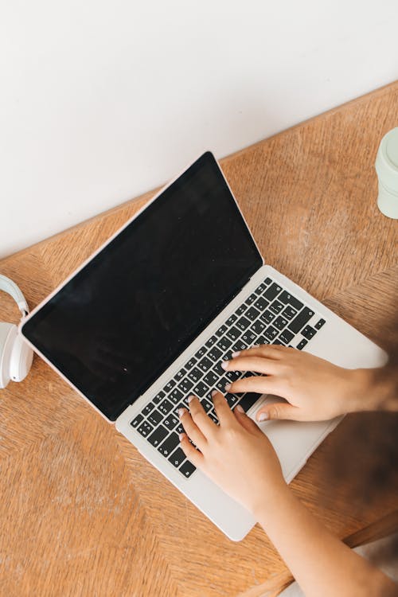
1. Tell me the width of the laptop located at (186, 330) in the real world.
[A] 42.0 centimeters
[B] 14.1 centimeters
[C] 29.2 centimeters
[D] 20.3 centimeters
[C] 29.2 centimeters
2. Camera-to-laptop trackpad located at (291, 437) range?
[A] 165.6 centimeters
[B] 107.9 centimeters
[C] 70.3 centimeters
[B] 107.9 centimeters
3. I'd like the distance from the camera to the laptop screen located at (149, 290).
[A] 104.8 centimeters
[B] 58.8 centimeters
[A] 104.8 centimeters
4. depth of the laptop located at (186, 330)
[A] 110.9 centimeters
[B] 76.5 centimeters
[A] 110.9 centimeters
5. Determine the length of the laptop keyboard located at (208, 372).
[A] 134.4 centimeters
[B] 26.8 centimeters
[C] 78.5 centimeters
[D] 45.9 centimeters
[B] 26.8 centimeters
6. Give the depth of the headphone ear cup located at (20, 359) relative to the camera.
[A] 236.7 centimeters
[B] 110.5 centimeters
[B] 110.5 centimeters
